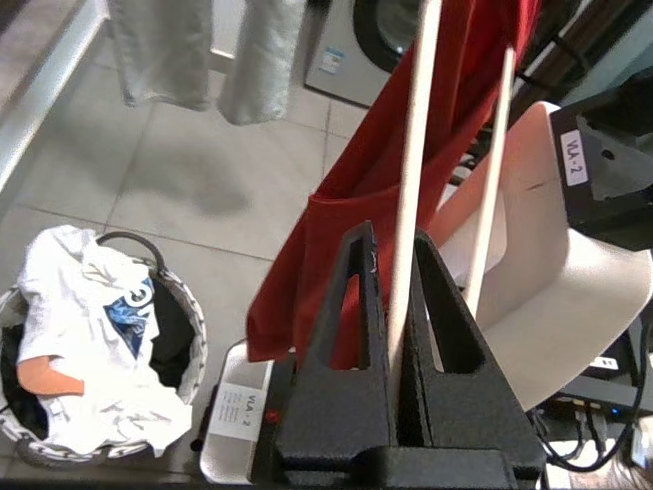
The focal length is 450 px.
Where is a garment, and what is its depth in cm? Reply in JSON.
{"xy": [86, 288], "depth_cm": 83.8}
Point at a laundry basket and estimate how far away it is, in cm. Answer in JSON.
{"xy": [6, 316], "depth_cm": 79.7}
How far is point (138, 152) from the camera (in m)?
1.498
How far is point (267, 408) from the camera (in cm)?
91.0
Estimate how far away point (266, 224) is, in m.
1.516
